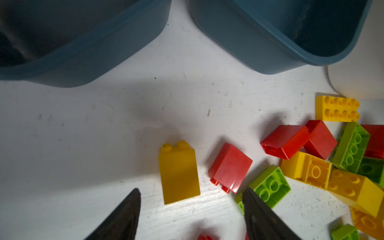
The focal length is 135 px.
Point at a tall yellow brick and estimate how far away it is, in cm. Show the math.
Position in the image: (178, 174)
Endpoints: (160, 174), (197, 169)
Size in pixels = sqrt((197 - 160)^2 + (174 - 169)^2) = 37 px
Physical size ≈ 3.2 cm
Depth = focal length * physical size / size in pixels = 135 * 3.2 / 37 = 11.7 cm
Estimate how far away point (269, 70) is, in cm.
15.1
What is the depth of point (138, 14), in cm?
8.0
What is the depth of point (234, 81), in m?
0.163
